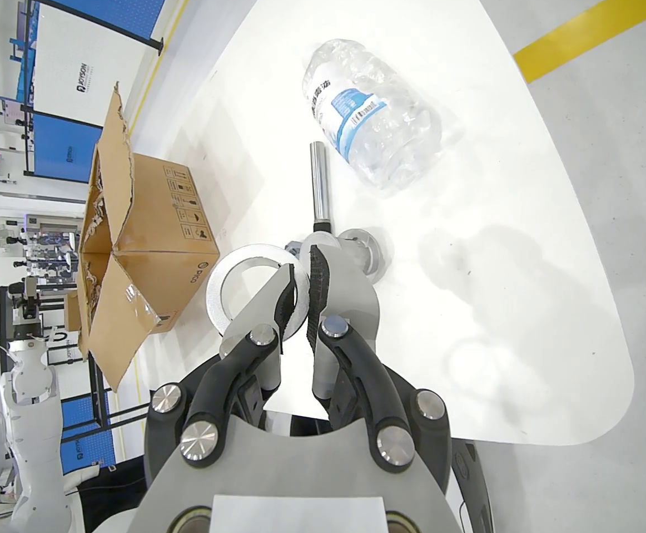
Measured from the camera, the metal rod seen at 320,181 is 0.287 m away.
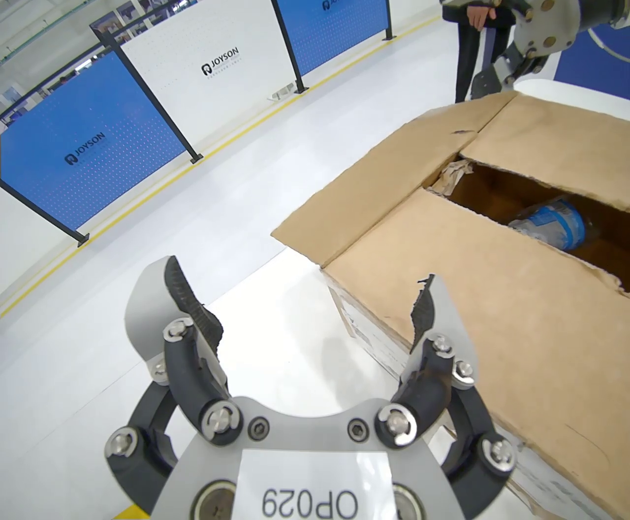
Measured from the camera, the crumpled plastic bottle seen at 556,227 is 0.231 m away.
